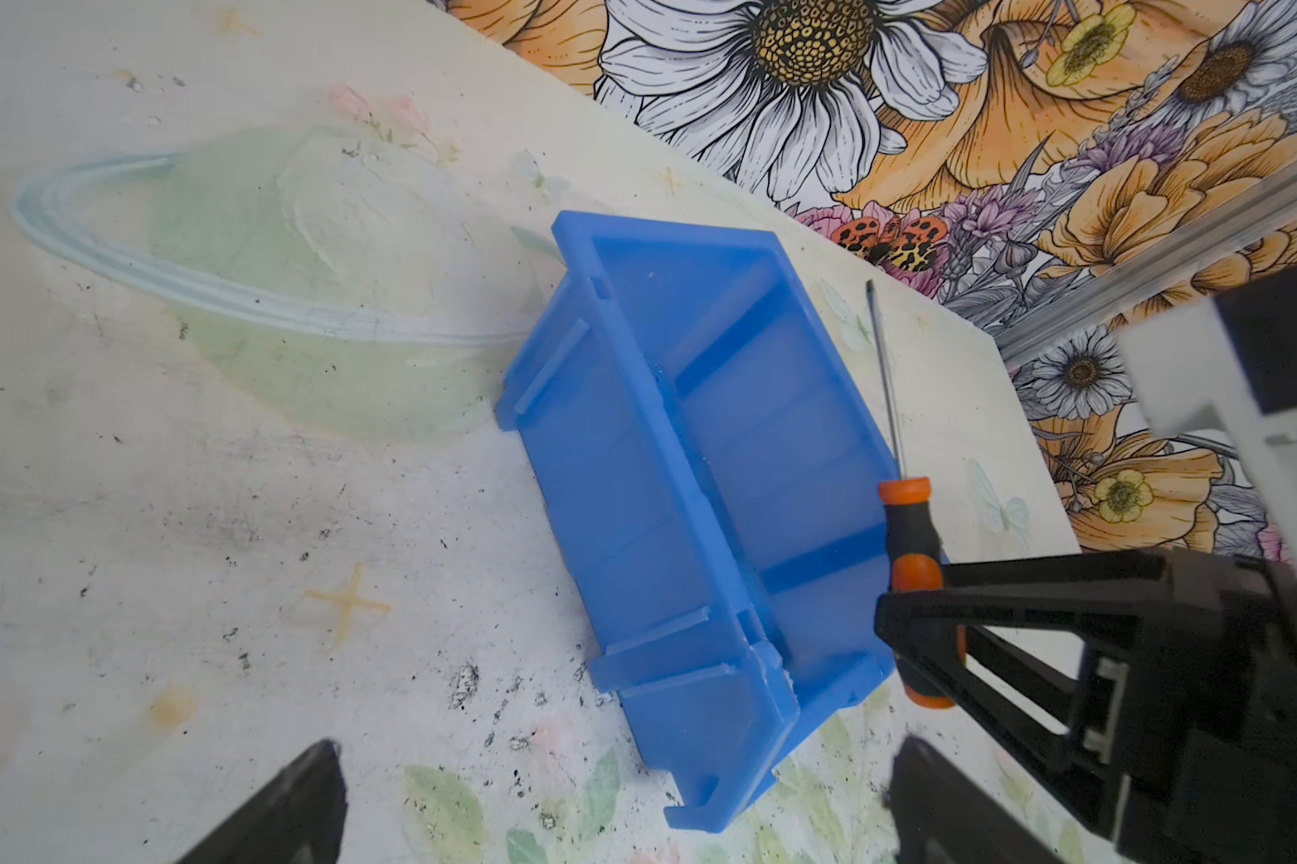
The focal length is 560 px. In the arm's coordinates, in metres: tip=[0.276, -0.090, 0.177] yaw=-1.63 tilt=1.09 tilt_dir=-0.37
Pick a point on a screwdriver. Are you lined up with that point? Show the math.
Screwdriver: at (909, 526)
Where the gripper would land if it went straight down: (398, 803)
Gap right in the picture ≈ 0.137 m
Gap up in the picture ≈ 0.082 m
Picture right, in the arm's axes = (cos(yaw), sin(yaw)) = (cos(-1.63), sin(-1.63)) = (-0.059, -0.998)
Picture up, in the arm's axes = (-sin(yaw), cos(yaw)) = (0.998, -0.059)
Move = gap right * picture right + gap up * picture up = 0.137 * (-0.059, -0.998) + 0.082 * (0.998, -0.059) = (0.074, -0.142) m
Goal = tip + move = (0.276, -0.090) + (0.074, -0.142) = (0.350, -0.232) m
Length of the move = sqrt(0.074^2 + (-0.142)^2) = 0.160 m
Lined up (within 0.02 m)? 0.160 >= 0.02, so no
